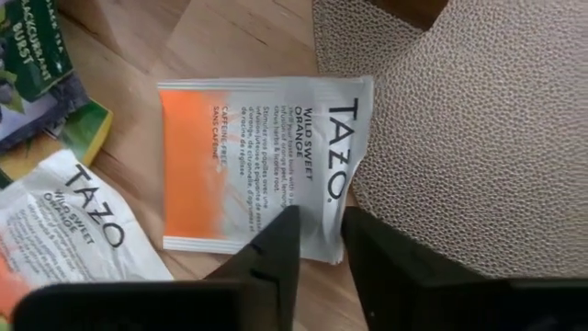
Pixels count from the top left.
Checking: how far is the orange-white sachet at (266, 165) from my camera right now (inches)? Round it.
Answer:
Around 4 inches.
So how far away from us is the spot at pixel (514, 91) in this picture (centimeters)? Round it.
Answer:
Somewhere near 9 centimeters.
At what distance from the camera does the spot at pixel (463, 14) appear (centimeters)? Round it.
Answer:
About 9 centimeters from the camera.
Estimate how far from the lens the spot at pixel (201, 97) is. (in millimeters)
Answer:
The depth is 97 millimeters.
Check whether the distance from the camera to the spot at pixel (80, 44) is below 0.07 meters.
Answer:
no
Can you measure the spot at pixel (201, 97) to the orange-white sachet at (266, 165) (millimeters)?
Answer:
My estimate is 31 millimeters.
